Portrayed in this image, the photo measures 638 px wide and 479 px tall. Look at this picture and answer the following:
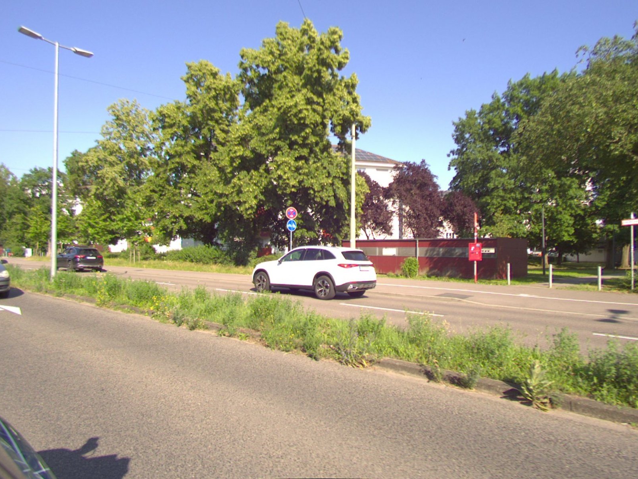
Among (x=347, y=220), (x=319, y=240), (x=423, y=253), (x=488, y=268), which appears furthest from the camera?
(x=319, y=240)

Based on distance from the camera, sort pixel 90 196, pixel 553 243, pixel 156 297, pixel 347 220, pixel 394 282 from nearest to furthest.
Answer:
pixel 156 297 → pixel 394 282 → pixel 347 220 → pixel 90 196 → pixel 553 243

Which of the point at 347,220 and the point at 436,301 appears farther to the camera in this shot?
the point at 347,220

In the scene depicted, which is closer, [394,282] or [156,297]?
[156,297]

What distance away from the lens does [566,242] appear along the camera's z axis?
51.9m

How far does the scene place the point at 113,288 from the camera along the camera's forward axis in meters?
9.99

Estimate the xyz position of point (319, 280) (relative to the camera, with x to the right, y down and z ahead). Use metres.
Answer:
(0.04, 1.21, 12.28)

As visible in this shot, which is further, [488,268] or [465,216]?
[465,216]

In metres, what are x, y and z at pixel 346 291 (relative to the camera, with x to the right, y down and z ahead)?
(0.80, 1.46, 11.51)

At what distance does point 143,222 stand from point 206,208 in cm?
535

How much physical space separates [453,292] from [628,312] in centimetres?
504

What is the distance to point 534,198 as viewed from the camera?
43787mm

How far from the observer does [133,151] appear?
4102 cm

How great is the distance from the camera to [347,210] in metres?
30.8

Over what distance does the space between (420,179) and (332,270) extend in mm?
26006

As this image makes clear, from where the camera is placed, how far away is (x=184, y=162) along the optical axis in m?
35.0

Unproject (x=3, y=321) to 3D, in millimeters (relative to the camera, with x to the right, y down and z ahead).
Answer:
(-6163, 1564, 7878)

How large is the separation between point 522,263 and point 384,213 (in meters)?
15.1

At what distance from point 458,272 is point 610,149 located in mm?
9808

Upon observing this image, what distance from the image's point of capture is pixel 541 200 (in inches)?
1809

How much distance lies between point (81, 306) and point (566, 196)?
47.2 metres

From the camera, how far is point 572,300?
39.9 feet

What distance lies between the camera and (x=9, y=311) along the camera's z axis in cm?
913
